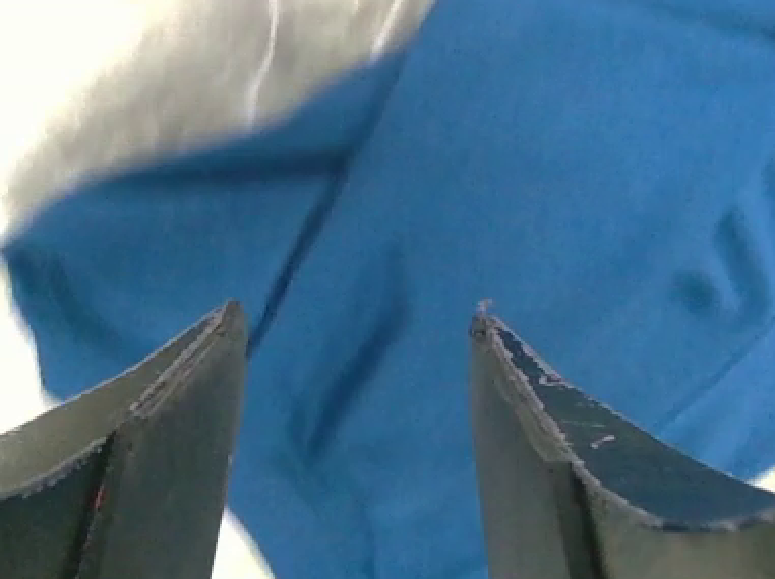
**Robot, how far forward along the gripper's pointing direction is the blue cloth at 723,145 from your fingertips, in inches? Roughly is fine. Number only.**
4

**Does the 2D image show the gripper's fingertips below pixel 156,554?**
no

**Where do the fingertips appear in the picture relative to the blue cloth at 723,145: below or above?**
below

